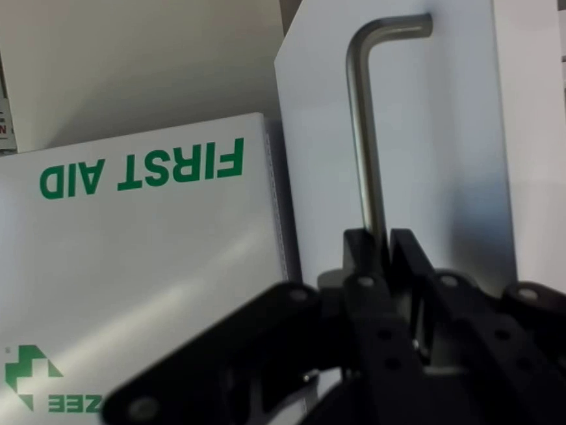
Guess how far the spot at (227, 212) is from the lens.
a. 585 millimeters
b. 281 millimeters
a
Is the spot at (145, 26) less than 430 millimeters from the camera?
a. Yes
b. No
b
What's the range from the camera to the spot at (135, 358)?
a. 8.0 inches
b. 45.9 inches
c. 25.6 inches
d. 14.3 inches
c
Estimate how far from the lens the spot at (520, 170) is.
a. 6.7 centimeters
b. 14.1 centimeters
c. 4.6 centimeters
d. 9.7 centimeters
b
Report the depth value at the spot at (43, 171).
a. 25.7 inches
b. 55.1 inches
a
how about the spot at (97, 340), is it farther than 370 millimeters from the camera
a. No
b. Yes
b
